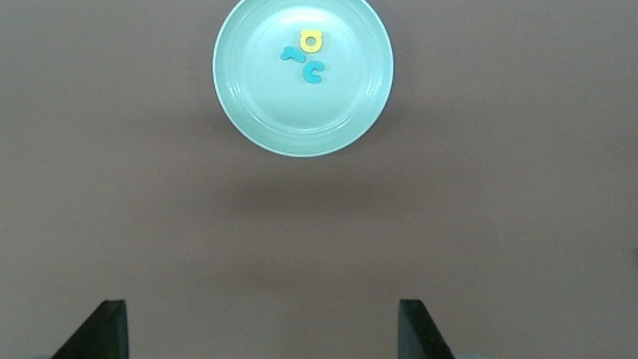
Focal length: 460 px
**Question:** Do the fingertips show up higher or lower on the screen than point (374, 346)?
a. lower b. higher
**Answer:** b

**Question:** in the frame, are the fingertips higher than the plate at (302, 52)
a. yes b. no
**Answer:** b

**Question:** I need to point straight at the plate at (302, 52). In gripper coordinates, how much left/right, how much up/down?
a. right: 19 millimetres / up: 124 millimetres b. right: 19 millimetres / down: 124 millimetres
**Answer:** a

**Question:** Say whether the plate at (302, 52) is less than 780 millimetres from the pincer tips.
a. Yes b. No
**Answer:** a

